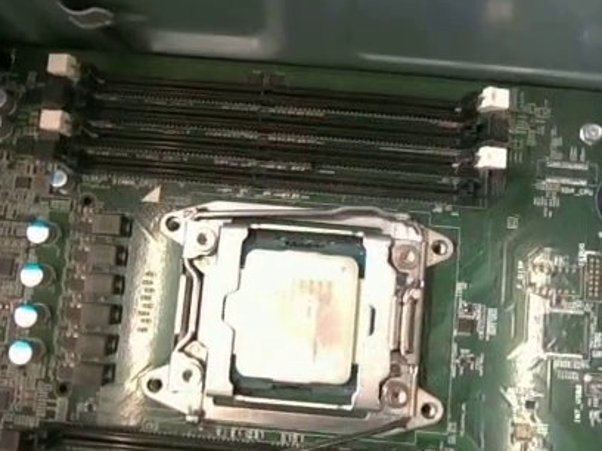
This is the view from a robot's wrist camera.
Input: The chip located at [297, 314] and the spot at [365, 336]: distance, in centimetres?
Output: 2.4 centimetres
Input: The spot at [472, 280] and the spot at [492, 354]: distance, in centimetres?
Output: 2.6 centimetres
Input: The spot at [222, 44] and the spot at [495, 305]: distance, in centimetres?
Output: 13.4 centimetres
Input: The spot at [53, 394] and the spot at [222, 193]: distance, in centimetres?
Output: 9.0 centimetres
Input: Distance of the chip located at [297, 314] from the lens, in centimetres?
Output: 19.4 centimetres
